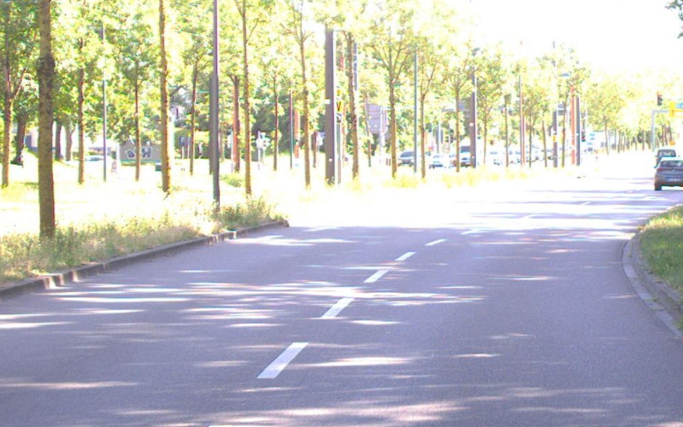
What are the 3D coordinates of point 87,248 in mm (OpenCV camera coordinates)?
(-3110, 421, 29698)

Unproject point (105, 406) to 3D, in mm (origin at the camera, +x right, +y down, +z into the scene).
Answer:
(-1422, 1153, 14601)

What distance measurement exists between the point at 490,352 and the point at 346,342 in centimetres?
133

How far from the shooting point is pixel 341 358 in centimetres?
1805

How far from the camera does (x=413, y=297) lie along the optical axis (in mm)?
25597

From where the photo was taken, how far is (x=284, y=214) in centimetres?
4784

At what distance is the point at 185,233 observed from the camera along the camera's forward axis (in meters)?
36.0

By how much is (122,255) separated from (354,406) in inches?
640

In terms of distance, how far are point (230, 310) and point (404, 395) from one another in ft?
25.8

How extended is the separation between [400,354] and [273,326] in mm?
2967

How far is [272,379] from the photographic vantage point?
16265mm

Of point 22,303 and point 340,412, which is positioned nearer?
point 340,412

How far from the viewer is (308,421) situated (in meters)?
13.8

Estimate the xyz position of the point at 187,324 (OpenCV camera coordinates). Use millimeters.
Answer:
(-1338, 963, 21109)

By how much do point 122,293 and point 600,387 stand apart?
32.6ft

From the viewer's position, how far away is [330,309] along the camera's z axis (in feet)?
76.9

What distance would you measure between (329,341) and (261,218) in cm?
2515

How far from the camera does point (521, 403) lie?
15.0 meters

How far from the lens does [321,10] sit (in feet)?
202
